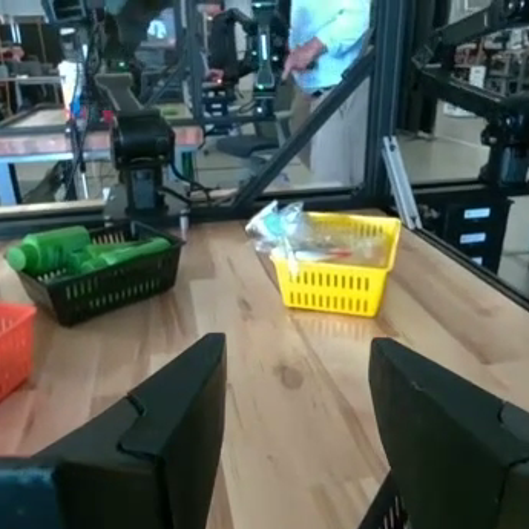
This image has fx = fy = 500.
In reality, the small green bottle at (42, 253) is 3.9 centimetres wide.
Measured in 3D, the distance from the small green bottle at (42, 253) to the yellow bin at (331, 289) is 27.6 centimetres.
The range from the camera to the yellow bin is 46.5 centimetres.
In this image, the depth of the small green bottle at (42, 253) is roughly 47.1 centimetres.
